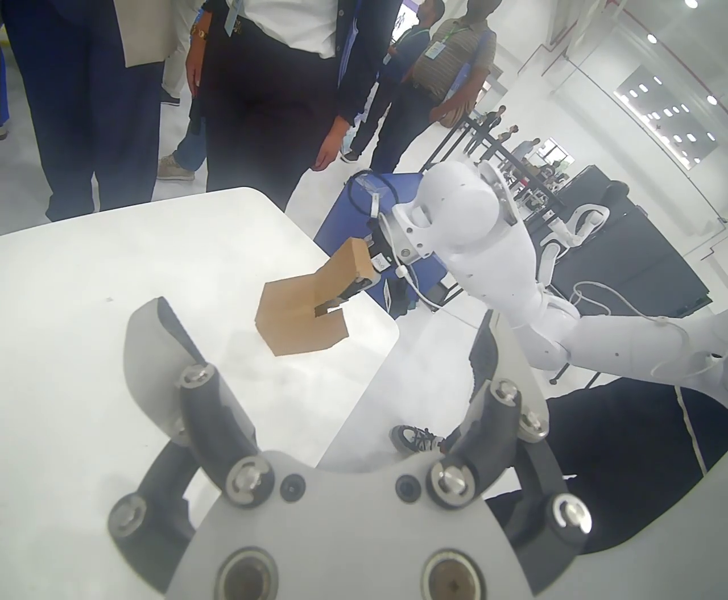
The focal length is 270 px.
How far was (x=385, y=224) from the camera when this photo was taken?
0.36 meters

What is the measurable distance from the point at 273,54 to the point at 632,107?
6.84 m

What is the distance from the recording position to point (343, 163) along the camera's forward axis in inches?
111.51

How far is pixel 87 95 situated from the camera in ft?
2.27

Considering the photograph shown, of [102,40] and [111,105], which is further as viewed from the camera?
[111,105]

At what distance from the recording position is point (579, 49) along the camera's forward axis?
4.39 metres

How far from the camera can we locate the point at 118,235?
1.562ft

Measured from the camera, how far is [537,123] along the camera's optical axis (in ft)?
16.95

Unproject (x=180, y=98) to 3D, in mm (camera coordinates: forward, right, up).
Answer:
(2044, -1381, 1594)

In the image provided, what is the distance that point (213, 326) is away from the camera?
1.566 ft

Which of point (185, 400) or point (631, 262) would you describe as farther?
point (631, 262)

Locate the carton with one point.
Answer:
[301,319]

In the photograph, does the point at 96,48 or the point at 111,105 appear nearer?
the point at 96,48

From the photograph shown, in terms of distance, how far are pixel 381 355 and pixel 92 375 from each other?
0.52 meters

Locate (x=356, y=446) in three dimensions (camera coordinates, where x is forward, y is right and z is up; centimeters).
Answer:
(120.1, 1.1, -65.9)

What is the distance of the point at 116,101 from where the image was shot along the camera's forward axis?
70.9cm

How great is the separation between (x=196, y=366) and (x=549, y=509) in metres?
0.10

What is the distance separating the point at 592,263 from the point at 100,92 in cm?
481.5
